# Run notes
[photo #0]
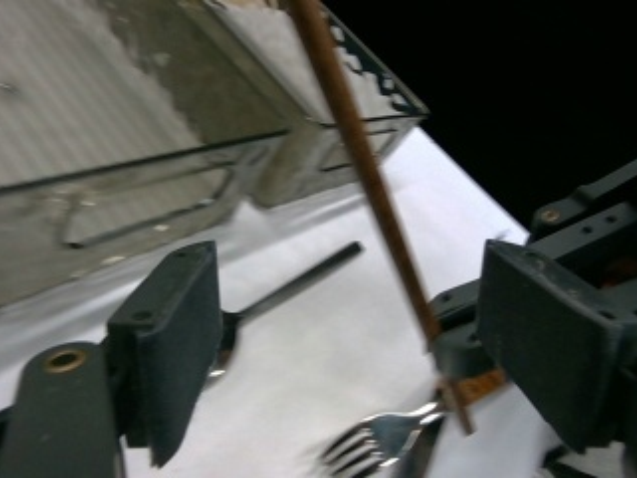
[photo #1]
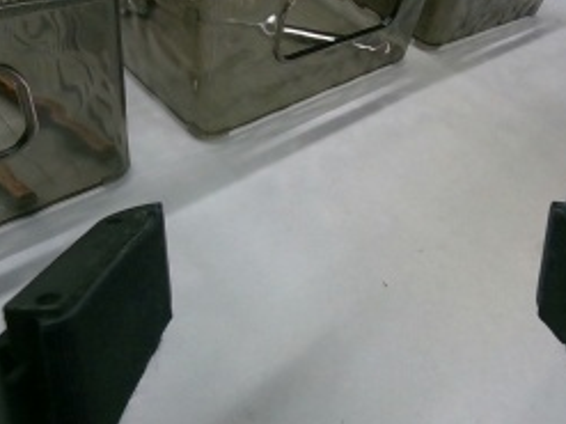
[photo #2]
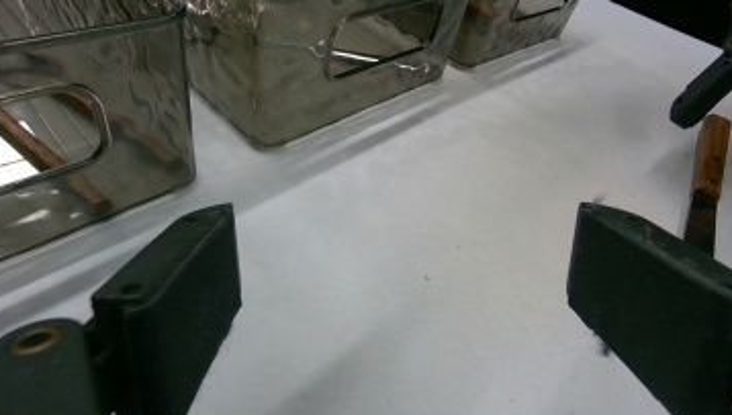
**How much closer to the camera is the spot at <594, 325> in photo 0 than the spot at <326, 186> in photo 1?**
145mm

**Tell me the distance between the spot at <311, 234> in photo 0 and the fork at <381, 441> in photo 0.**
140mm

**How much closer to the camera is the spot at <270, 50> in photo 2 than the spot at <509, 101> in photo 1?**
105mm

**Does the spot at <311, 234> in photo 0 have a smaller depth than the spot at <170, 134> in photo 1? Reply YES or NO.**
NO

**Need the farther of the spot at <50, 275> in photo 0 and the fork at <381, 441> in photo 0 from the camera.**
The fork at <381, 441> in photo 0

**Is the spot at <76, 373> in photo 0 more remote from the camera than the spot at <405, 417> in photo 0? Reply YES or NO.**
NO

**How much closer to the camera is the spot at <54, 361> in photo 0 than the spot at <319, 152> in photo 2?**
158mm

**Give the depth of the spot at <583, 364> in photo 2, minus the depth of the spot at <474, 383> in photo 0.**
-99mm

